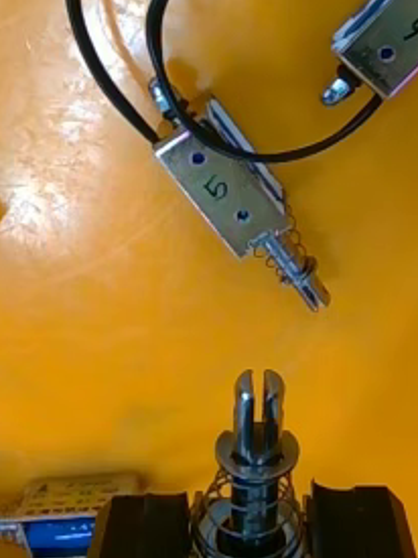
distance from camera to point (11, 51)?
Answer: 16.4 cm
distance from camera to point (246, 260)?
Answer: 18.3 cm
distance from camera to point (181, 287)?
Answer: 18.8 cm
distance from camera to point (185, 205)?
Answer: 17.7 cm
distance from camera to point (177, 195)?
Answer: 17.6 cm
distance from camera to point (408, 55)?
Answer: 14.1 cm
